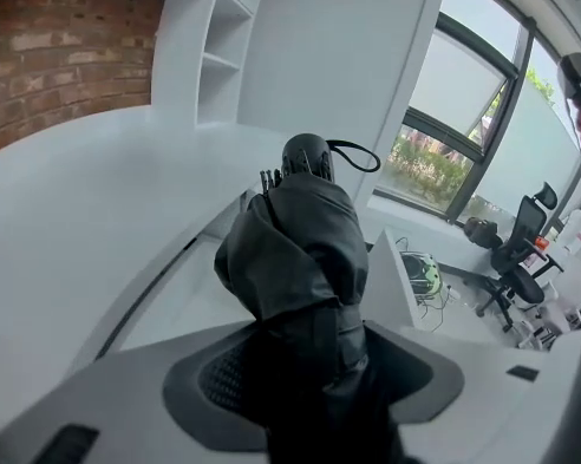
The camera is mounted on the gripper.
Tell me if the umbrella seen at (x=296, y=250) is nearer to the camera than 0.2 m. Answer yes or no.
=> Yes
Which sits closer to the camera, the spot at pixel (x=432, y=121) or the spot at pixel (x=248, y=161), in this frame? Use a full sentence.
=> Measured from the camera, the closer of the spot at pixel (x=432, y=121) and the spot at pixel (x=248, y=161) is the spot at pixel (x=248, y=161).
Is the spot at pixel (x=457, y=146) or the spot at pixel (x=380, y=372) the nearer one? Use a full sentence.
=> Of the spot at pixel (x=457, y=146) and the spot at pixel (x=380, y=372), the lower depth value goes to the spot at pixel (x=380, y=372).
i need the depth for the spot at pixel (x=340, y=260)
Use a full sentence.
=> From the lens, the spot at pixel (x=340, y=260) is about 0.074 m away.
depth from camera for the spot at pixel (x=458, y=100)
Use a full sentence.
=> The camera sees the spot at pixel (x=458, y=100) at a depth of 0.819 m.
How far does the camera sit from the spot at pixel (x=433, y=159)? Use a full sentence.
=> The z-distance from the camera to the spot at pixel (x=433, y=159) is 1.129 m.
